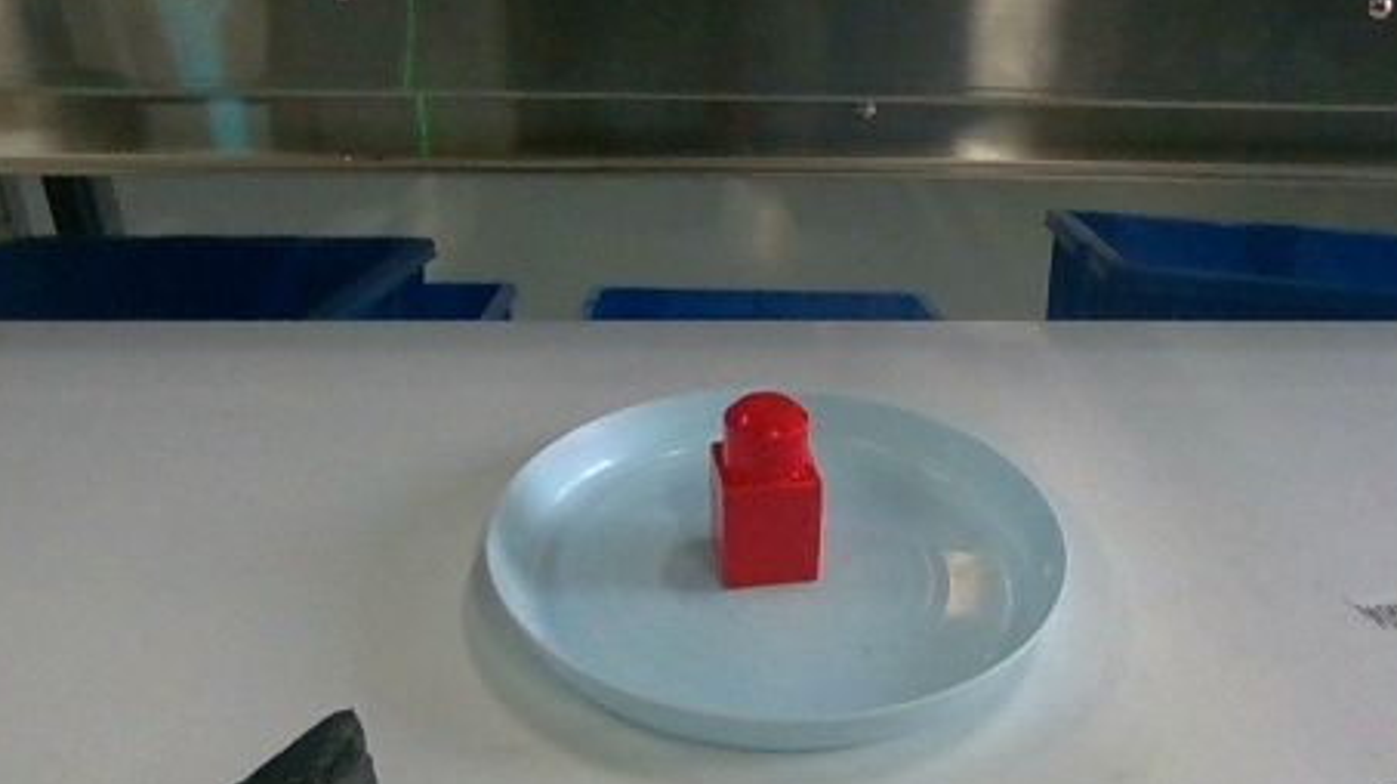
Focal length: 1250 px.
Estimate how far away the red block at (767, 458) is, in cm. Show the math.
Actual size ≈ 6.2 cm
Opposite edges: (765, 390), (771, 584)
Apparent size = √((771 - 765)² + (584 - 390)²) = 194 px
Depth = focal length × actual size / apparent size = 1250 × 6.2 / 194 = 39.9 cm
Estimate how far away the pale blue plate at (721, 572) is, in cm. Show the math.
Actual size ≈ 18.0 cm
Opposite edges: (489, 579), (1068, 563)
Apparent size = √((1068 - 489)² + (579 - 563)²) = 579 px
Depth = focal length × actual size / apparent size = 1250 × 18.0 / 579 = 38.9 cm
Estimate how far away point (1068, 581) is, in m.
0.414
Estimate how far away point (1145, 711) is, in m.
0.362
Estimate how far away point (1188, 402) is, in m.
0.537
